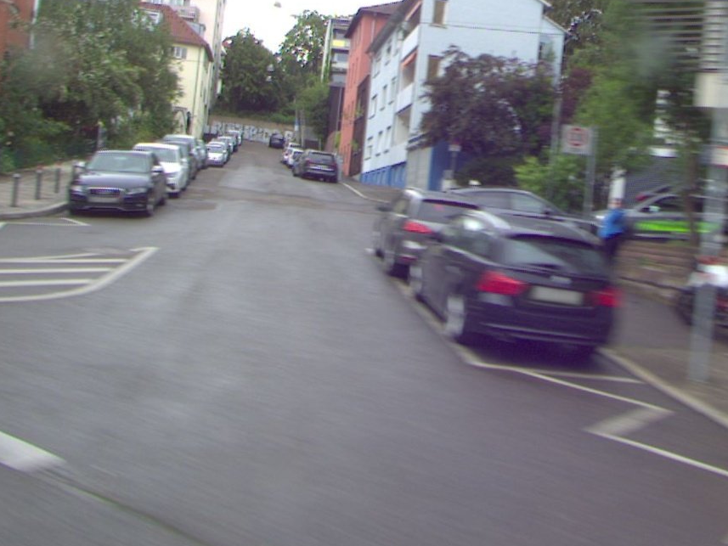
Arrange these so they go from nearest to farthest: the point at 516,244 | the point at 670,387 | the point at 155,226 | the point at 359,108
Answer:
the point at 670,387
the point at 516,244
the point at 155,226
the point at 359,108

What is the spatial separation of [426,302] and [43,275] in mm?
4918

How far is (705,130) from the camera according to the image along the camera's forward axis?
1463 centimetres

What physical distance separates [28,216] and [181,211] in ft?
14.6

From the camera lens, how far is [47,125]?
90.1ft

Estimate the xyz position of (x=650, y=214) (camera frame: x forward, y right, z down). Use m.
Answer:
(19.95, 7.05, -1.37)

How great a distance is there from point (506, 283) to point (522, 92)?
80.0ft

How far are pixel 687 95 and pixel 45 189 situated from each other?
1632 centimetres

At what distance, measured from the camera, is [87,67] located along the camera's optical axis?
30787mm

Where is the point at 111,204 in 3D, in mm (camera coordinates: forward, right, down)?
(19320, -5564, -1515)

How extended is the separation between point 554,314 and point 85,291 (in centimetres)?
510

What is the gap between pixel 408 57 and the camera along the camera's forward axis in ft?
143

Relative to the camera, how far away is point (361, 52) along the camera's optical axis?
2593 inches

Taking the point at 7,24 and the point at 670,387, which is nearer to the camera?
the point at 670,387

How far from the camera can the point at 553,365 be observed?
346 inches

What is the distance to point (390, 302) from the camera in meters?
11.6

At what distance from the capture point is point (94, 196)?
62.2ft

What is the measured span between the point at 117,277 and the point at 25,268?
1.10 m

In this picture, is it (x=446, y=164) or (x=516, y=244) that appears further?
(x=446, y=164)

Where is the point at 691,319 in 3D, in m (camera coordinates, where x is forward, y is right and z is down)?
(12.03, 4.86, 0.67)

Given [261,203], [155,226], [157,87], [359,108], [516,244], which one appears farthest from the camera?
[359,108]

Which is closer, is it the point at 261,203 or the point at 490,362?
the point at 490,362

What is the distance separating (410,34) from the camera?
4494 cm
